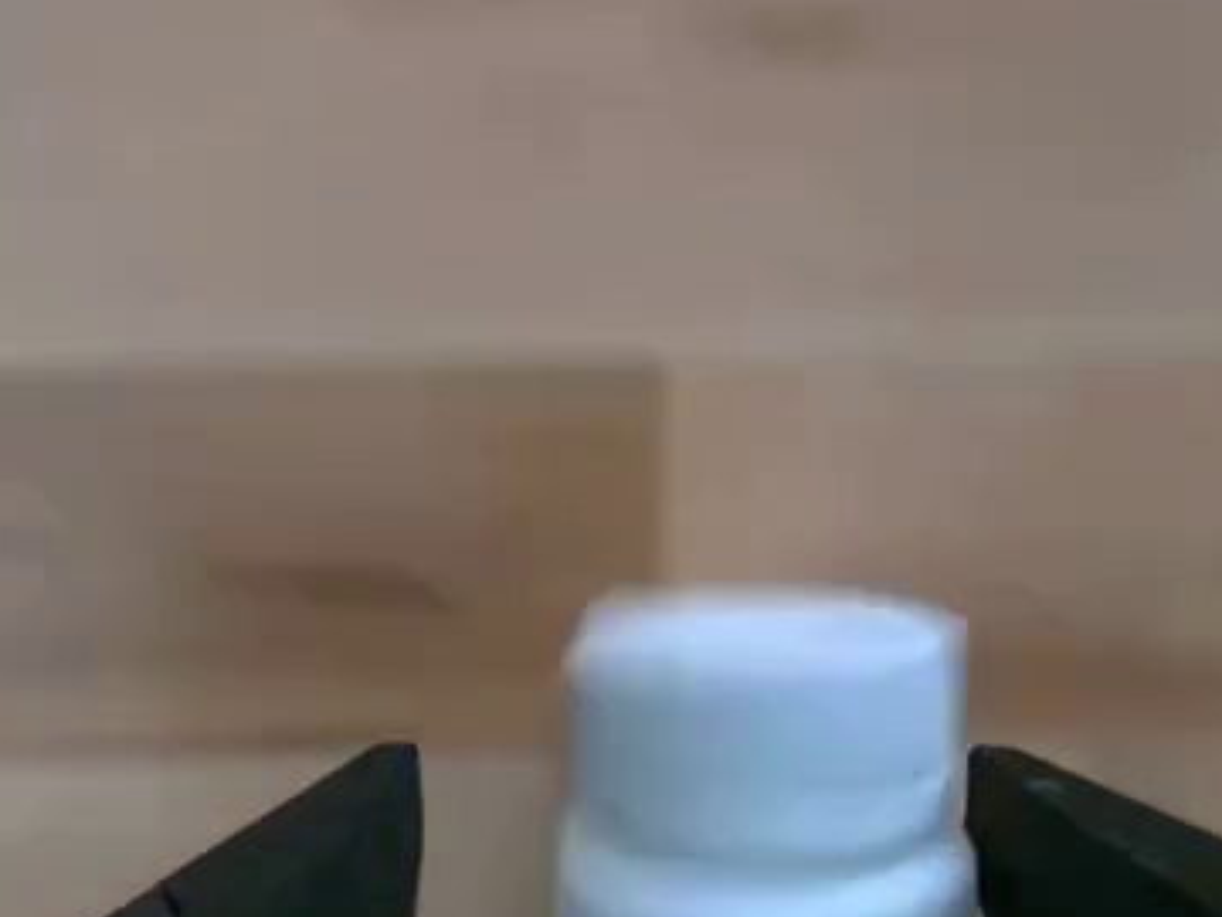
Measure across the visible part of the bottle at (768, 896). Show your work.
True size ~ 3.9 cm
Edges: (561, 896), (972, 896)
Apparent size = 972 - 561 = 411 px
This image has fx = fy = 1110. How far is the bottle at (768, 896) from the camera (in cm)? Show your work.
Distance = focal length * true size / apparent size = 1110 * 3.9 / 411 = 10.5 cm
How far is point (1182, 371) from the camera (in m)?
0.123
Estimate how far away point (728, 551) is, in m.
0.125
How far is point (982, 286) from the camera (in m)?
0.121
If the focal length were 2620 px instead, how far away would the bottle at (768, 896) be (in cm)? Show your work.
Distance = focal length * true size / apparent size = 2620 * 3.9 / 411 = 24.9 cm
